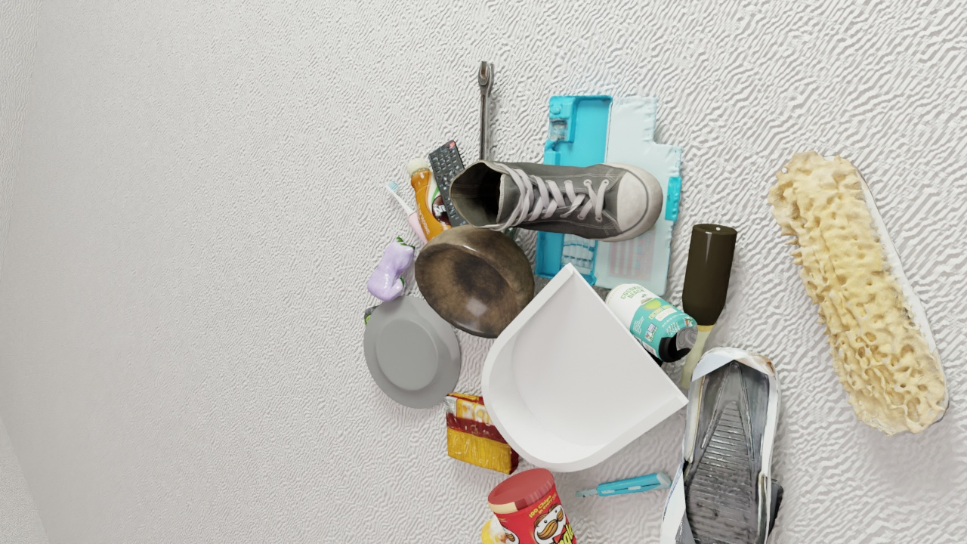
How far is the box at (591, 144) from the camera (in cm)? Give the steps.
Edges: (607, 95), (607, 289)
Real size ≈ 23.0 cm
Size in the image = 289 − 95 = 194 px
Focal length ≈ 690 px
Distance from the camera = focal length × real size ÷ size in the image = 690 × 23.0 ÷ 194 = 81.8 cm
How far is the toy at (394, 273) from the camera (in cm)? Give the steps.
Edges: (409, 245), (379, 299)
Real size ≈ 9.6 cm
Size in the image = √((409 − 379)² + (299 − 245)²) = 62 px
Distance from the camera = focal length × real size ÷ size in the image = 690 × 9.6 ÷ 62 = 106.8 cm
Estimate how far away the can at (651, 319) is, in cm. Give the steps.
Edges: (618, 285), (684, 356)
Real size ≈ 10.6 cm
Size in the image = √((684 − 618)² + (356 − 285)²) = 97 px
Distance from the camera = focal length × real size ÷ size in the image = 690 × 10.6 ÷ 97 = 75.4 cm
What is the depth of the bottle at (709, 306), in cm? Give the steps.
Edges: (713, 223), (685, 390)
Real size ≈ 18.3 cm
Size in the image = √((713 − 685)² + (390 − 223)²) = 169 px
Distance from the camera = focal length × real size ÷ size in the image = 690 × 18.3 ÷ 169 = 74.7 cm
